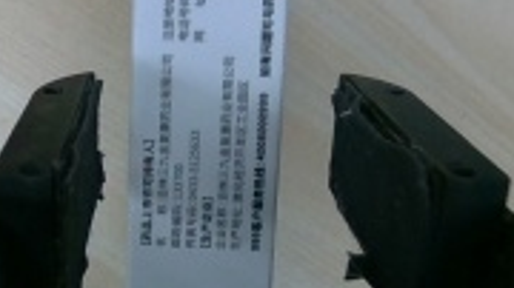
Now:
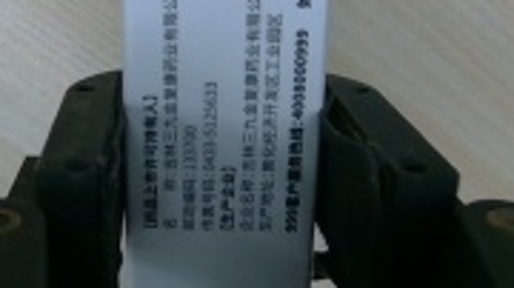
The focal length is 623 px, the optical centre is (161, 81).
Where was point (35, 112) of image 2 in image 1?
hidden
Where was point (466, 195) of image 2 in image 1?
hidden
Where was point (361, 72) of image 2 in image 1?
[318, 133]
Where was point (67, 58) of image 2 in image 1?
hidden
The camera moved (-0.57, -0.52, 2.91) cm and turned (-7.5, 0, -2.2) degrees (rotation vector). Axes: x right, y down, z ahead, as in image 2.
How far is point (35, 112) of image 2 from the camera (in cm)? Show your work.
In image 1: hidden, so can't triangulate
Depth ≈ 18.7 cm
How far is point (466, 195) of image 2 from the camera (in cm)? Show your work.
In image 1: hidden, so can't triangulate
Depth ≈ 19.0 cm
